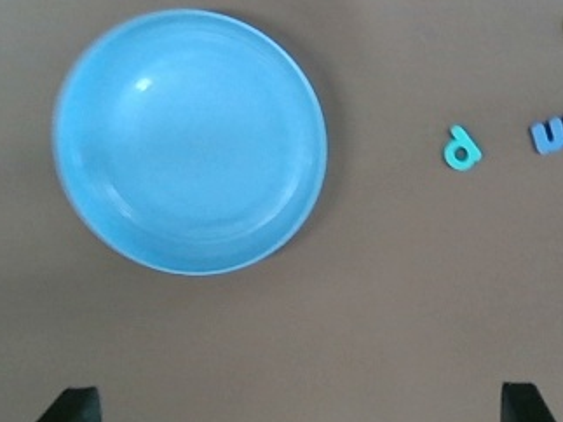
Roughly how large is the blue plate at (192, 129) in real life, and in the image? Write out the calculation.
Actual span ≈ 19.7 cm
Edge pixels: (54, 142), (325, 142)
Span in pixels = 325 − 54 = 271 px
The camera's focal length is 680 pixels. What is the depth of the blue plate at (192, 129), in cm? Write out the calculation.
Distance from the camera = focal length × actual span / span in pixels = 680 × 19.7 / 271 = 49.4 cm
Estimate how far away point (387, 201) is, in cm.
52.6
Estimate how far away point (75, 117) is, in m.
0.491
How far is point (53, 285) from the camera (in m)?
0.538
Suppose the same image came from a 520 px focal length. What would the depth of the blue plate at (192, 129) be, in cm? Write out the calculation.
Distance from the camera = focal length × actual span / span in pixels = 520 × 19.7 / 271 = 37.8 cm
